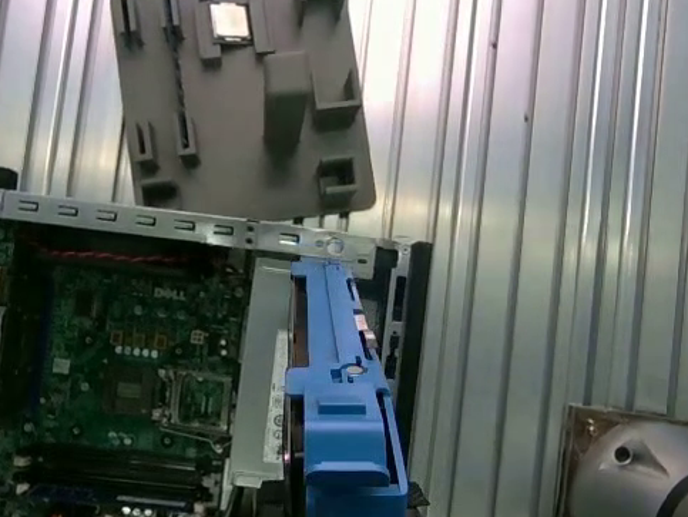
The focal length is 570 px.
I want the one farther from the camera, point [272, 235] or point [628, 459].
point [628, 459]

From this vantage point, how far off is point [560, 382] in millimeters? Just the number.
522

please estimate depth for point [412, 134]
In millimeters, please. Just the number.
526

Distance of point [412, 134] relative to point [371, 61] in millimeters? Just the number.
76

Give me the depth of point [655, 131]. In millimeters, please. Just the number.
560

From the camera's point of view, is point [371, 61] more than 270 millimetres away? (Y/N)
Y

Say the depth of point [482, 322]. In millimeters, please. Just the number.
518

